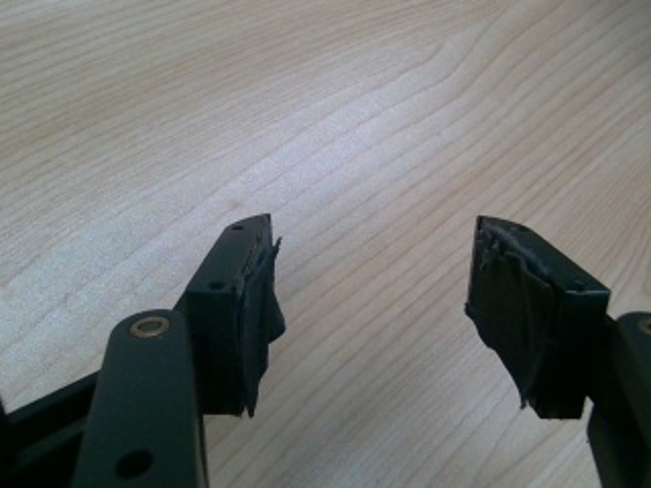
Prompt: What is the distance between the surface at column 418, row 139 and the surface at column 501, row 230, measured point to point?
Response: About 3.2 in.

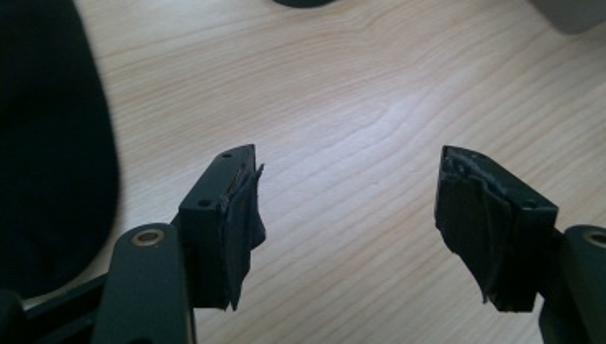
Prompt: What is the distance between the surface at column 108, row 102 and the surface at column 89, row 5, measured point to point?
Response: About 2.3 in.

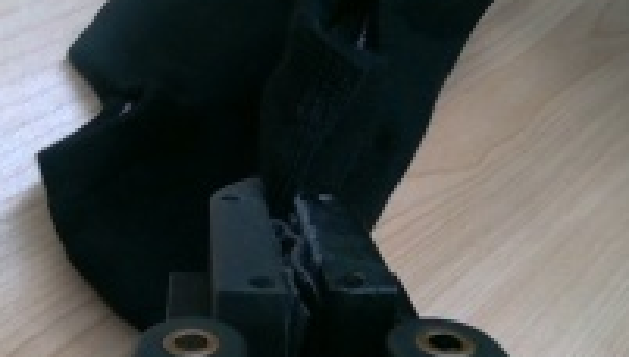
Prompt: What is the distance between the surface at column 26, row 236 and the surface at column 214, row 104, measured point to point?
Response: About 2.2 in.

